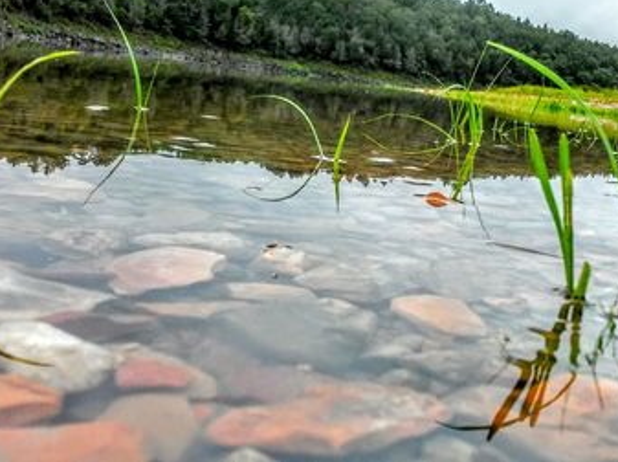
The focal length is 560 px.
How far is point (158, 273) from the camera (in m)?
0.494
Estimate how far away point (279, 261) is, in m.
0.556
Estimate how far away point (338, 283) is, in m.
0.522
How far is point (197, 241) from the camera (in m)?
0.585
